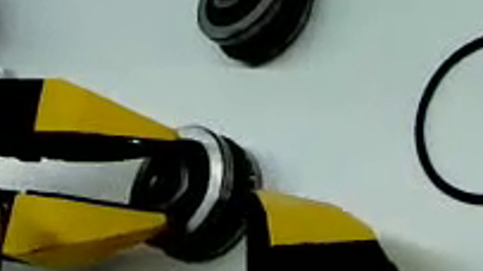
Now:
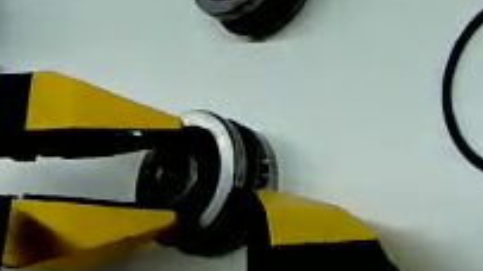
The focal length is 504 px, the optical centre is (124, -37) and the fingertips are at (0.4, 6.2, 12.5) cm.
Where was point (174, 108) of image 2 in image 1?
[171, 121]
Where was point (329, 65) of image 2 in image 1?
[315, 92]
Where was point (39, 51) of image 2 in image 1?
[46, 61]
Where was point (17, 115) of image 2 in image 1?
[27, 117]
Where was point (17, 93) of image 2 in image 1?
[29, 97]
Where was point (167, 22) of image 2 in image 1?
[170, 43]
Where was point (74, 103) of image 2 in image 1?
[80, 110]
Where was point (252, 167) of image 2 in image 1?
[239, 180]
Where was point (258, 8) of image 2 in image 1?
[254, 36]
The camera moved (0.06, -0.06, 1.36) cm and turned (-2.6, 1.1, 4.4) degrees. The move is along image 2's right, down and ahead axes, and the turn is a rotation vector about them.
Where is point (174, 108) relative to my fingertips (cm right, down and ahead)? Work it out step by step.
In image 1: (171, 121)
Lens distortion: too large to triangulate
Depth ~ 18.0 cm
Right of the camera ~ 1.9 cm
Down from the camera ~ 5.3 cm
Offset = (right, down, depth) - fingertips = (1.9, 5.3, 18.0) - (0.4, 6.2, 12.5) = (1.5, -0.9, 5.5) cm
Between the fingers? no
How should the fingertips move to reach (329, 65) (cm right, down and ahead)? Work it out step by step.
In image 1: (315, 92)
Lens distortion: too large to triangulate
Depth ~ 13.1 cm
Right of the camera ~ 5.8 cm
Down from the camera ~ 2.9 cm
Offset = (right, down, depth) - fingertips = (5.8, 2.9, 13.1) - (0.4, 6.2, 12.5) = (5.4, -3.3, 0.6) cm
Between the fingers? no
